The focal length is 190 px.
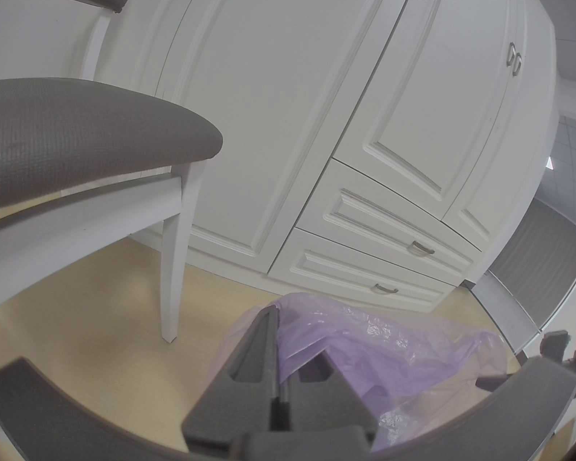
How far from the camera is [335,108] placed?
0.317m

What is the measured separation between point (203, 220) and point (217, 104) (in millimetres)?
273

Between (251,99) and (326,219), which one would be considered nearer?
(251,99)

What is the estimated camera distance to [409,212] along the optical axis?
17.57 inches

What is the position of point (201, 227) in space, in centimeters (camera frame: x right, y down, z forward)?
(-22.1, -0.5, 45.6)

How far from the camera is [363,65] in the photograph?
10.57 inches

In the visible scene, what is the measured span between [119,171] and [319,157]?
0.357m

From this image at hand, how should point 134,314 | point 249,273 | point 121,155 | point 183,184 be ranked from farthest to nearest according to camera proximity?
point 249,273 > point 134,314 > point 183,184 > point 121,155

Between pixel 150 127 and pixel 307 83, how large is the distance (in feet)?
1.056

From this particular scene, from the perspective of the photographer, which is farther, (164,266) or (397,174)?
(397,174)

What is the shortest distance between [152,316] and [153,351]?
8.7cm

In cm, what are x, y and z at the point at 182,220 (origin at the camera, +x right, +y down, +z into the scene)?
(-11.6, -0.9, 18.9)

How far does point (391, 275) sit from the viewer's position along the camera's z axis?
568 millimetres

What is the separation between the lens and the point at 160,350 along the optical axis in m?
0.315

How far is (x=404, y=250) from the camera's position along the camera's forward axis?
0.514 m

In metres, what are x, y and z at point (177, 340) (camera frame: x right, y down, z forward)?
(-0.244, 0.254, 0.352)

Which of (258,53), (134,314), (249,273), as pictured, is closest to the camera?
(258,53)

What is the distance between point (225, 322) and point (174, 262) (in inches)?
11.99

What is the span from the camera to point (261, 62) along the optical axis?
266 millimetres

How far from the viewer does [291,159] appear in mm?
371

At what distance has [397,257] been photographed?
525mm

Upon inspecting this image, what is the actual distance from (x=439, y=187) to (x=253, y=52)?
0.540m

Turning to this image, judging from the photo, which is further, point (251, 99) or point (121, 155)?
point (251, 99)
